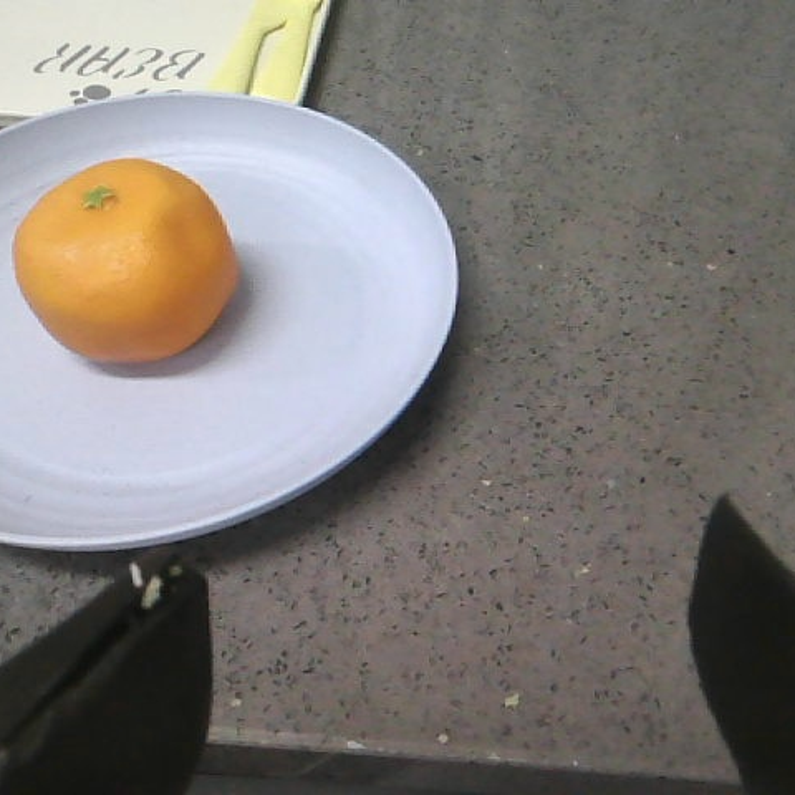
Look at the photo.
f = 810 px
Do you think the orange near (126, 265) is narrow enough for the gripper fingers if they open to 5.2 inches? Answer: yes
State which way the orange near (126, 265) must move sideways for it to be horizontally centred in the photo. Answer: right
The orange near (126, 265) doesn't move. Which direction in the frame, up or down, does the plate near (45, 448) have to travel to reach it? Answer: up
